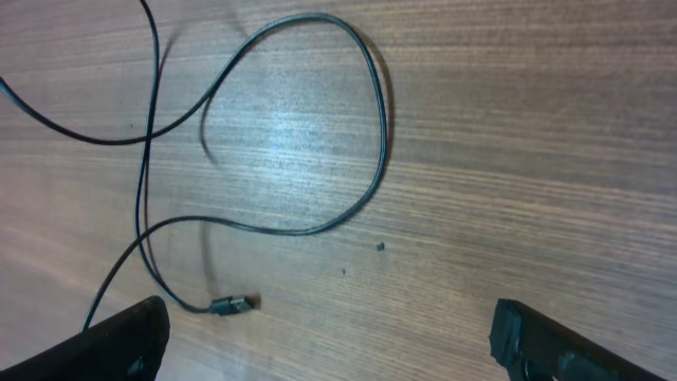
**Question:** Please compute the straight-line distance between pixel (260,305) and pixel (640,212). Give it in centimeters. Say it as you would aloud.
**Answer:** Twenty-two centimetres.

**Question:** In three-dimensional space, how far apart are pixel (399,270) and pixel (536,75) (centimeters)? Say it as you would aloud.
**Answer:** Thirteen centimetres.

**Question:** From this vantage point, how far off is pixel (260,305) (centimeters)? Say it as you would aloud.
**Answer:** Twenty-four centimetres.

**Question:** Camera-to-pixel (399,270) range (centimeters)? Say it as you would aloud.
**Answer:** Twenty centimetres.

